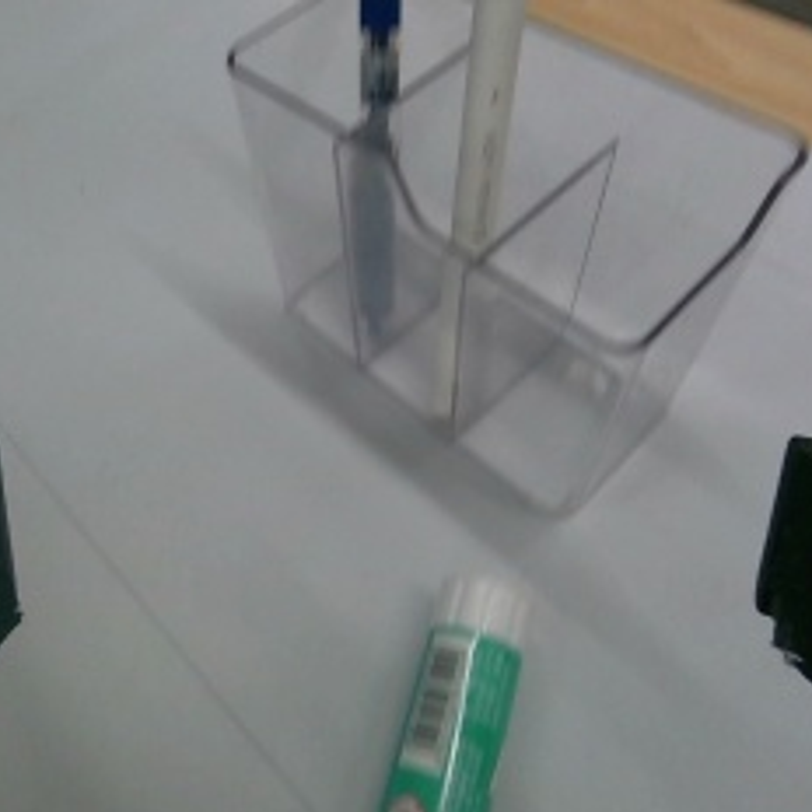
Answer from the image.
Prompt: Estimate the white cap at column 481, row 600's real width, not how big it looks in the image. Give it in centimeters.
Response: roughly 1.5 centimeters

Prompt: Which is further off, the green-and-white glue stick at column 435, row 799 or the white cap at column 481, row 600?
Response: The white cap is the more distant one.

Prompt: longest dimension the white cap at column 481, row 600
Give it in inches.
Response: I'd put the white cap at column 481, row 600 at 0.8 inches.

